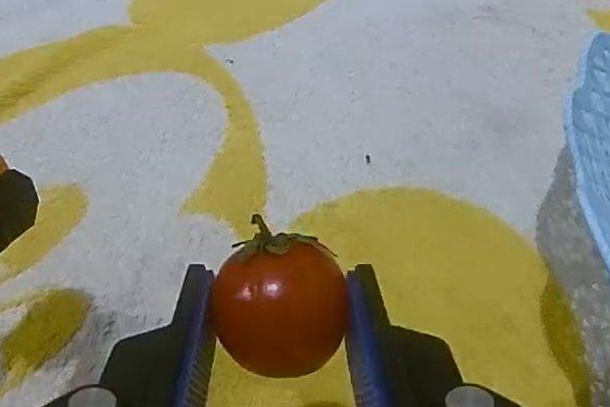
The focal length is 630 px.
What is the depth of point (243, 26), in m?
0.378
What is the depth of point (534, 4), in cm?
31.2
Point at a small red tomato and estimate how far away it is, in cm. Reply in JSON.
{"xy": [278, 291], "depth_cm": 11.1}
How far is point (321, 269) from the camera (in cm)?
11.5
